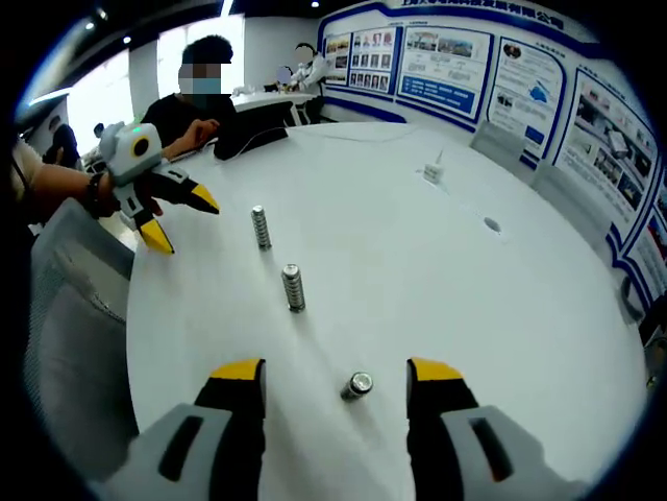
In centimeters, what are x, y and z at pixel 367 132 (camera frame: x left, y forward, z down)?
(-10.5, 67.9, -44.1)

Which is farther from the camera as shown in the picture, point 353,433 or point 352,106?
point 352,106

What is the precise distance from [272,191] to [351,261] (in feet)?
0.67

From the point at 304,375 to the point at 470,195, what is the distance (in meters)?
0.48

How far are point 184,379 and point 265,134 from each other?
0.61m

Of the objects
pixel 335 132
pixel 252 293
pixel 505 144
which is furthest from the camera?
pixel 505 144

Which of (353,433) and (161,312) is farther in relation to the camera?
(161,312)

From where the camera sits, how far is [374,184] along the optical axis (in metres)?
0.40

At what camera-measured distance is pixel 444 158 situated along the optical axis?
1.908 ft

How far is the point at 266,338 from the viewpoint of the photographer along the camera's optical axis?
18.5 centimetres

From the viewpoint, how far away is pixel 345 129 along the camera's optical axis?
674mm

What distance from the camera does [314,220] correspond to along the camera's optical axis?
0.31 meters

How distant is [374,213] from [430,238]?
9.3 centimetres

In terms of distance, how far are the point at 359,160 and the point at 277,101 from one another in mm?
1732

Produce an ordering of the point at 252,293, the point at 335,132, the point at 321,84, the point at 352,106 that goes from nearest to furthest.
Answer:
the point at 252,293, the point at 335,132, the point at 321,84, the point at 352,106

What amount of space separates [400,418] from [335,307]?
124 mm

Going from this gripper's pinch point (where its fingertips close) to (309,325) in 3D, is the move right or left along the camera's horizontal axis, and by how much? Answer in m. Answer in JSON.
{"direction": "left", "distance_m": 0.031}

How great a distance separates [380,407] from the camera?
148 mm

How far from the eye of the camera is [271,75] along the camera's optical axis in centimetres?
272.2

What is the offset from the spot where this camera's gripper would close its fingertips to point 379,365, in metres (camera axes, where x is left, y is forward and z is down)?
(-0.033, 0.050, 0.033)

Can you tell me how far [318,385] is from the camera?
16.0cm

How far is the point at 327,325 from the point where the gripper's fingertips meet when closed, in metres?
0.08

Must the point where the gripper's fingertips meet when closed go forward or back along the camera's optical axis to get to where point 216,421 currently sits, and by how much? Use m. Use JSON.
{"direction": "back", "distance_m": 0.077}

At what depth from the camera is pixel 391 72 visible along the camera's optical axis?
2.03m

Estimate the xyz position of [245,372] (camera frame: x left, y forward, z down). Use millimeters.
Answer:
(42, 85, 52)

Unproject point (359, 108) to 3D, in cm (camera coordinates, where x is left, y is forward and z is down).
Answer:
(-34.0, 287.2, -235.2)

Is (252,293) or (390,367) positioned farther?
(252,293)
